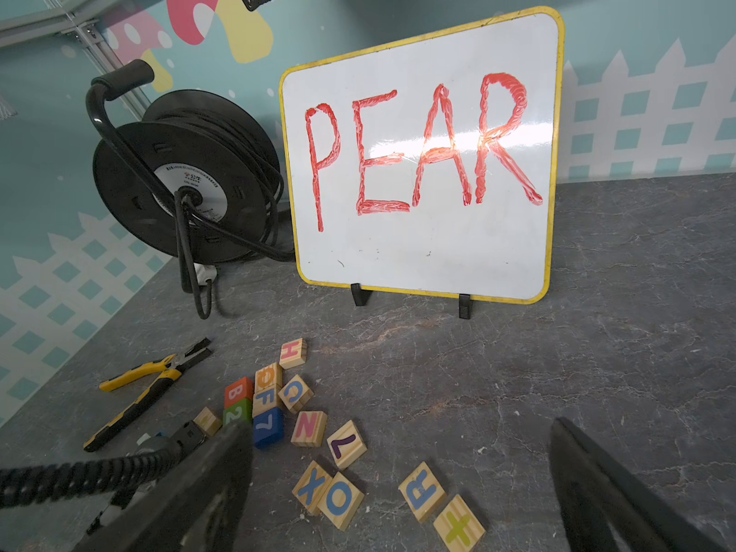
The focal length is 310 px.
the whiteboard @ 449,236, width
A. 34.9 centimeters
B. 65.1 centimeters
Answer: A
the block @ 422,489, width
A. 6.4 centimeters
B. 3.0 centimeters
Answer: B
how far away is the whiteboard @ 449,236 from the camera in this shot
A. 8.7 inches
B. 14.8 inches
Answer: B
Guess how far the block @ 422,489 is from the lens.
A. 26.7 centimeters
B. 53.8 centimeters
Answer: A
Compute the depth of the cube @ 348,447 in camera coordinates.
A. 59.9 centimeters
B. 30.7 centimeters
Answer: B
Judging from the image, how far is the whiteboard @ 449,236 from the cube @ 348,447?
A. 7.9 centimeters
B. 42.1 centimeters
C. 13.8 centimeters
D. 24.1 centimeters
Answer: D
